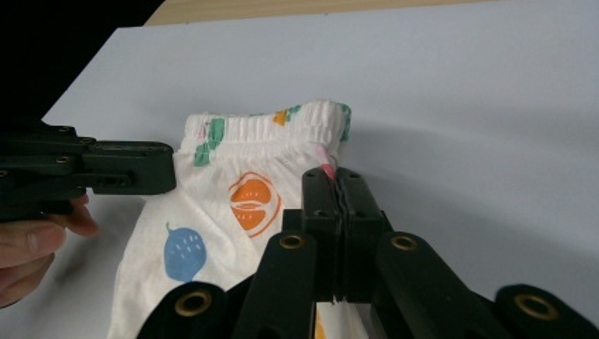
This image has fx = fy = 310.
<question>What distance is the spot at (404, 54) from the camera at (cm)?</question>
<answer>~17.6 centimetres</answer>
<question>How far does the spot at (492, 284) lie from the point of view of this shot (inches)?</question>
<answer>~4.1 inches</answer>
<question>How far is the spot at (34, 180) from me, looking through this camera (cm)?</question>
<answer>~14.0 centimetres</answer>
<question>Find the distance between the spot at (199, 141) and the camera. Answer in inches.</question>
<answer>~5.7 inches</answer>
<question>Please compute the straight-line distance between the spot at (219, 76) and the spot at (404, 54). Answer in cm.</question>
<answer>~15.5 centimetres</answer>
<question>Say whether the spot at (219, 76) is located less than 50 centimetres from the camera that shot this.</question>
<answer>yep</answer>
